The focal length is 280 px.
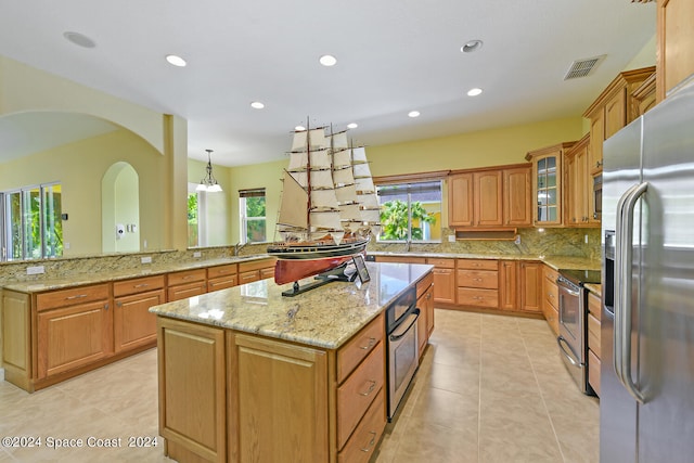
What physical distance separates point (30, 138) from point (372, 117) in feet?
18.0

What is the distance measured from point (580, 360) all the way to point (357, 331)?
85.8 inches

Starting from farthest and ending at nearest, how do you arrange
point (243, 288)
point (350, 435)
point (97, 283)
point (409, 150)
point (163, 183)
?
1. point (409, 150)
2. point (163, 183)
3. point (97, 283)
4. point (243, 288)
5. point (350, 435)

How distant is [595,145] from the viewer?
105 inches

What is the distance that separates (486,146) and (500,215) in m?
1.18

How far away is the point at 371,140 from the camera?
16.9 feet

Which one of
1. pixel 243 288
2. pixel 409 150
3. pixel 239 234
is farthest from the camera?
pixel 239 234

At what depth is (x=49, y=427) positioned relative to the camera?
1.97 metres

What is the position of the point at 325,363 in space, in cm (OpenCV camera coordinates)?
(-9, 55, 117)

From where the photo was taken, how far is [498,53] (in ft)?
8.41

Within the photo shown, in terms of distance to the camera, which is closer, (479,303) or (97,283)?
(97,283)

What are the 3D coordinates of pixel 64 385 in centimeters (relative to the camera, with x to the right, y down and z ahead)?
(-253, 138, 251)

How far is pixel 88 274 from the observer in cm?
299

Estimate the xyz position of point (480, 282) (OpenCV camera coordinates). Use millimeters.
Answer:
(2054, 782, 4305)

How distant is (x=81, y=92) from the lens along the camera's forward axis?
10.2ft

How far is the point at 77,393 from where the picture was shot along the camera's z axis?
2395 millimetres

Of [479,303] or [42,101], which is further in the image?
[479,303]

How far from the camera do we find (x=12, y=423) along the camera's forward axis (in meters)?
2.01

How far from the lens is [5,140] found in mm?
4578

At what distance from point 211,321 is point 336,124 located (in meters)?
3.58

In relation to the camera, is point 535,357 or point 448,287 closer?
point 535,357

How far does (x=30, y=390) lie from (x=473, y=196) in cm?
564

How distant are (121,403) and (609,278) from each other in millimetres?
3328
